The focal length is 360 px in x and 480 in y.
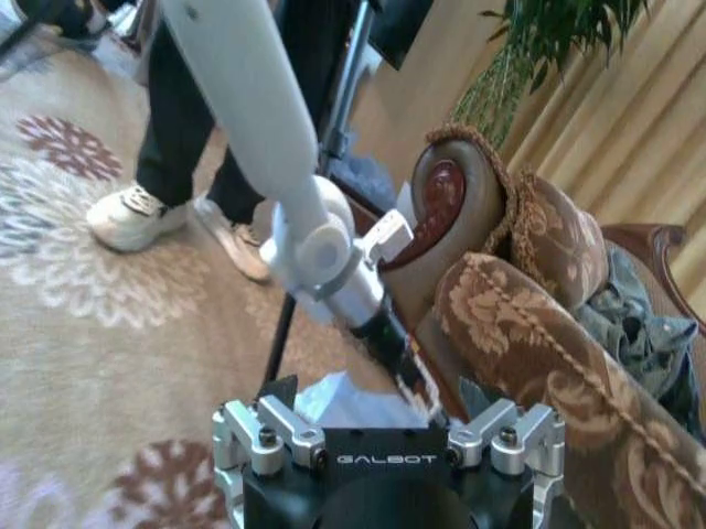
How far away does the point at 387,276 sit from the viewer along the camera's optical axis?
3.919ft

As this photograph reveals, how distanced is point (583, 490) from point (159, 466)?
0.741 metres

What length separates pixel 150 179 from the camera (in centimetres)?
85.1

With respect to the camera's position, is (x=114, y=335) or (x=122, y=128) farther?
(x=122, y=128)

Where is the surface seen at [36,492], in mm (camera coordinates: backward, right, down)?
(-429, -383, 198)

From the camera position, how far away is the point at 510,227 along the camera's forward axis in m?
1.009

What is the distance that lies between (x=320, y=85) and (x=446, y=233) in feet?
1.584

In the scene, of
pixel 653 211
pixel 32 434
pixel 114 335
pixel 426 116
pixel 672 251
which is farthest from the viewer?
pixel 426 116

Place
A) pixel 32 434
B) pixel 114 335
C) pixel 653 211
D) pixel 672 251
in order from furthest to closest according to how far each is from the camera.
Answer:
1. pixel 653 211
2. pixel 672 251
3. pixel 114 335
4. pixel 32 434

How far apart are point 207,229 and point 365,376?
0.590 metres

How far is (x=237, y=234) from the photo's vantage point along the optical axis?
1.066 meters

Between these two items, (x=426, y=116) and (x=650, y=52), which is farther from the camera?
(x=426, y=116)

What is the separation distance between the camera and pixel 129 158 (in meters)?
1.084

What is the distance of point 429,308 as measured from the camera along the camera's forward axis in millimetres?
1080

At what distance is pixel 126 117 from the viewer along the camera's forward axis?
1.249 m

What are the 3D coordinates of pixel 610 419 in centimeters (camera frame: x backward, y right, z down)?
(-67.9, 48.4, 21.0)

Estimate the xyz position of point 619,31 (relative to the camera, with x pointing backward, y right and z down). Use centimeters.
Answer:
(-216.9, 160.3, -110.3)

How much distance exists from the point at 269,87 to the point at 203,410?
51.9cm

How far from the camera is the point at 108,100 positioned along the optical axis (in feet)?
4.096

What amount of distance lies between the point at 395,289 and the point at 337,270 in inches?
31.05

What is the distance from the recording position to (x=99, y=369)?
1.906 ft

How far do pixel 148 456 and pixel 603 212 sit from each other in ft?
8.455

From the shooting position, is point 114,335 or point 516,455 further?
point 114,335
